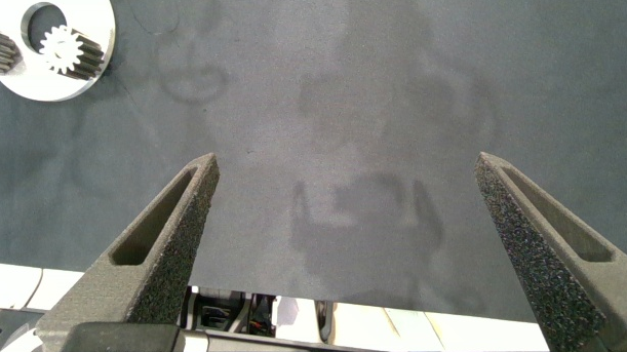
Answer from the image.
Give me the direct distance from the disc seen at [53, 55] to point [413, 96]. Use mm. Leave out the unit. Answer: 323
distance from camera to point [129, 51]? Use mm. Leave out the unit. Answer: 320
Could you tell me how far apart point [328, 294] and point [129, 51] really are? Use mm. Leave out the unit. Answer: 297
Compared with point [528, 186], is the disc seen at [53, 55] farther from the camera? Answer: Yes.
Does the gap between the lens and point [536, 170] exceed 190 millimetres? Answer: Yes.
Let me check the distance from point [536, 170] to point [340, 101]. Use mm. Leave out the unit. Answer: 177
Which of these two is further from the camera: point [340, 101], point [102, 327]? Answer: point [340, 101]
Quick one: depth of point [413, 96]? Use mm. Leave out the unit. Answer: 289
